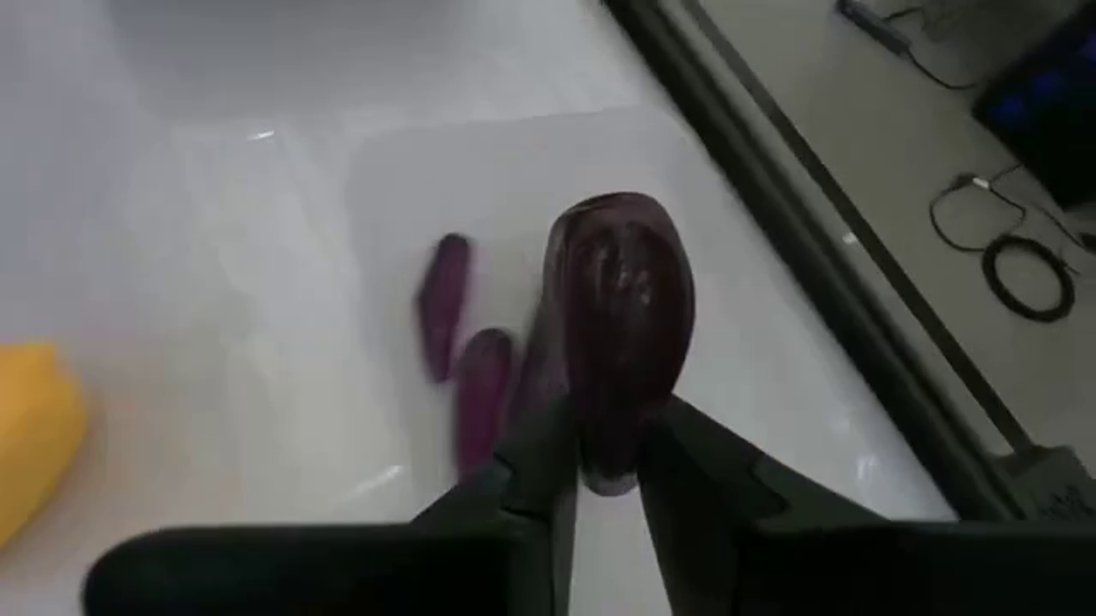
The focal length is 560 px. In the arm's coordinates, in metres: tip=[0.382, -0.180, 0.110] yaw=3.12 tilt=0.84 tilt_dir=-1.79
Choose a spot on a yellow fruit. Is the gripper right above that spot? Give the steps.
Yellow fruit: pixel (43, 413)
Going straight down, the gripper lands at: (603, 406)
Error right in the picture ≈ -0.141 m
Error up in the picture ≈ 0.011 m
Picture right, in the arm's axes = (cos(yaw), sin(yaw)) = (cos(3.12), sin(3.12)) = (-1.000, 0.022)
Picture up, in the arm's axes = (-sin(yaw), cos(yaw)) = (-0.022, -1.000)
Move = error right * picture right + error up * picture up = -0.141 * (-1.000, 0.022) + 0.011 * (-0.022, -1.000) = (0.141, -0.014) m
Target = tip + move = (0.382, -0.180) + (0.141, -0.014) = (0.523, -0.194) m
Length of the move = sqrt(0.141^2 + (-0.014)^2) = 0.142 m
Lined up (within 0.02 m)? 0.142 >= 0.02, so no
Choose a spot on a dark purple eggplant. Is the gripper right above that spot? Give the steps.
Dark purple eggplant: pixel (439, 300)
Going straight down, the gripper lands at: (603, 406)
Error right in the picture ≈ -0.034 m
Error up in the picture ≈ 0.068 m
Picture right, in the arm's axes = (cos(yaw), sin(yaw)) = (cos(3.12), sin(3.12)) = (-1.000, 0.022)
Picture up, in the arm's axes = (-sin(yaw), cos(yaw)) = (-0.022, -1.000)
Move = error right * picture right + error up * picture up = -0.034 * (-1.000, 0.022) + 0.068 * (-0.022, -1.000) = (0.033, -0.069) m
Target = tip + move = (0.382, -0.180) + (0.033, -0.069) = (0.415, -0.249) m
Length of the move = sqrt(0.033^2 + (-0.069)^2) = 0.076 m
Lined up (within 0.02 m)? 0.076 >= 0.02, so no
